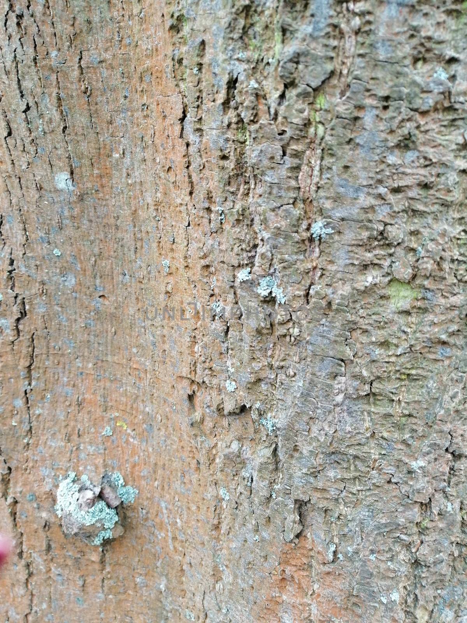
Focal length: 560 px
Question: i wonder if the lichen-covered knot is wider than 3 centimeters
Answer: yep

